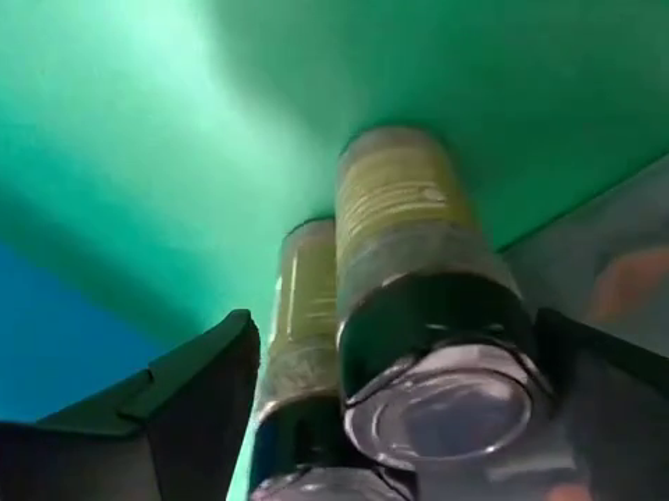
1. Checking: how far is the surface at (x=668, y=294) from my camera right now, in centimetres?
The depth is 12.6 centimetres.
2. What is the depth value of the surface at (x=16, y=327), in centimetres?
17.2 centimetres from the camera.
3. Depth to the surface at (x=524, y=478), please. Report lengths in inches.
4.6 inches.
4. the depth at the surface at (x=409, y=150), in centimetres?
14.3 centimetres, roughly.
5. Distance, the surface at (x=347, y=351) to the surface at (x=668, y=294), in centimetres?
approx 10.1 centimetres
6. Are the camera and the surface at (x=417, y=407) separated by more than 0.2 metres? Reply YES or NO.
NO
